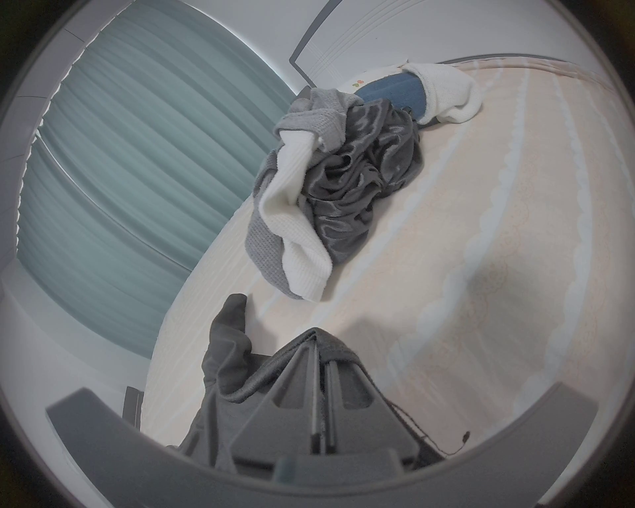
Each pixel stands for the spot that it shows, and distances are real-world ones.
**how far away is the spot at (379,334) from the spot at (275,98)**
1.636 m

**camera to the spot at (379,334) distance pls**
0.110 m

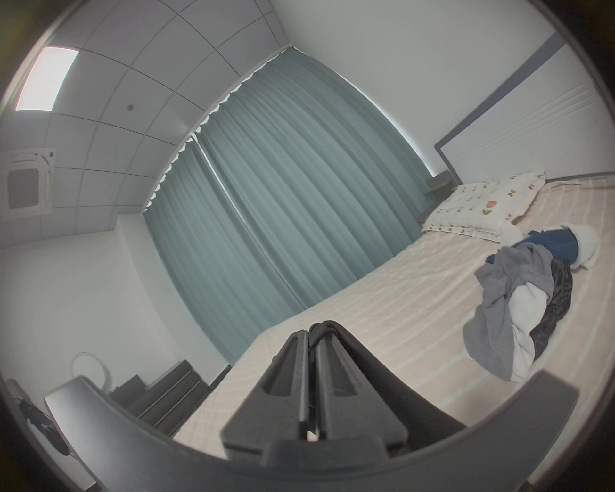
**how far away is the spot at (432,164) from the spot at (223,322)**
2.832 m

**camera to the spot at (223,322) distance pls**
1.920 m

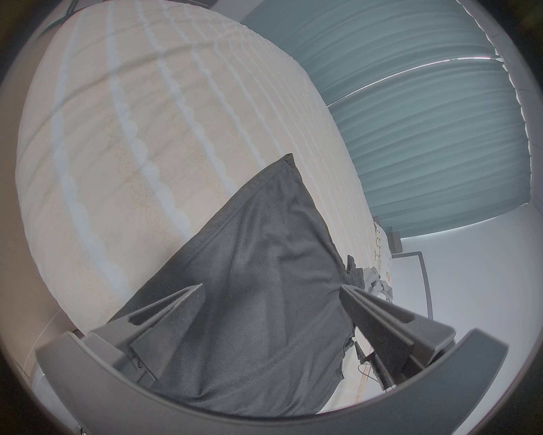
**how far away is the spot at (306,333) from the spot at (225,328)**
0.167 m

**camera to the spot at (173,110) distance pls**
0.132 m

